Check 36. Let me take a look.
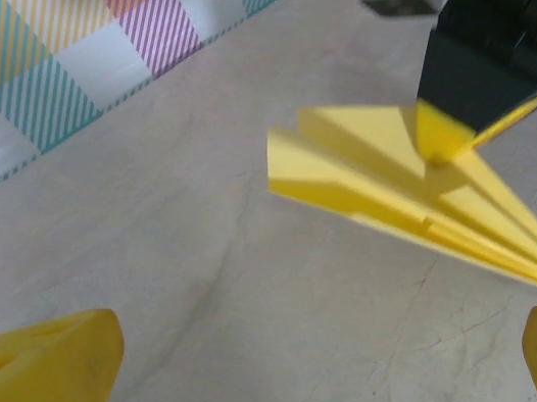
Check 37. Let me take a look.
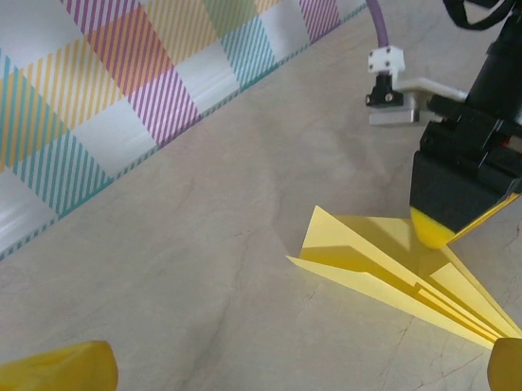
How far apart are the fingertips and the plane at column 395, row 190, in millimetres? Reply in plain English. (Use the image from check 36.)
The plane at column 395, row 190 sits 135 mm from the gripper's fingertips.
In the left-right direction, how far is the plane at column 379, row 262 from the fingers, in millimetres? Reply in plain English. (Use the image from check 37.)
The side offset from the fingertips to the plane at column 379, row 262 works out to 59 mm right.
